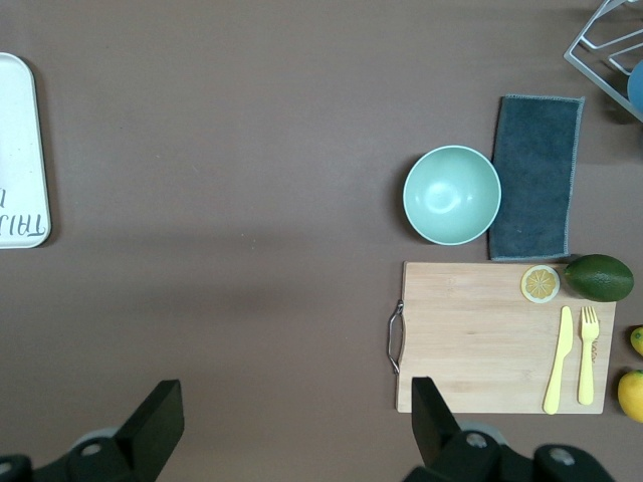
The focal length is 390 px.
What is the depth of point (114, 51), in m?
0.532
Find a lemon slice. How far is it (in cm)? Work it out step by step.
Position in the image: (541, 281)
Opposite edges: (520, 284), (560, 284)
Size in the image = 560 - 520 = 40 px
Physical size ≈ 6.0 cm
Depth = focal length · physical size / size in the image = 390 · 6.0 / 40 = 58.5 cm
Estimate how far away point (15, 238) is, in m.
0.555
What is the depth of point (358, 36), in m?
0.540
